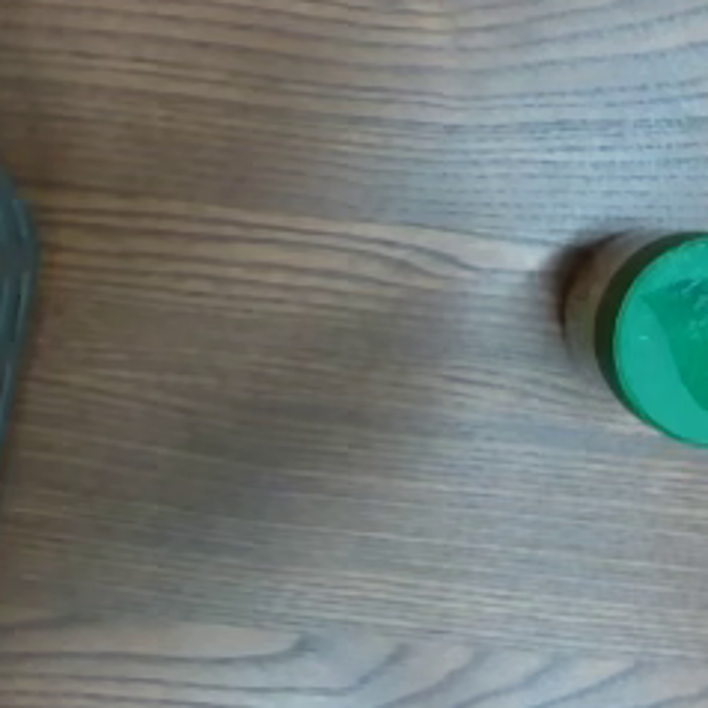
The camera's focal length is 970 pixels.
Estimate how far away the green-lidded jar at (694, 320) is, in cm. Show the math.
Real size ≈ 6.4 cm
Endpoints: (694, 233), (694, 444)
Size in pixels = 444 − 233 = 211 px
Depth = focal length × real size ÷ size in pixels = 970 × 6.4 ÷ 211 = 29.4 cm
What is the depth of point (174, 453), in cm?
36.9
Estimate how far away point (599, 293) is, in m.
0.314
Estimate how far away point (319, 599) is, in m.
0.375
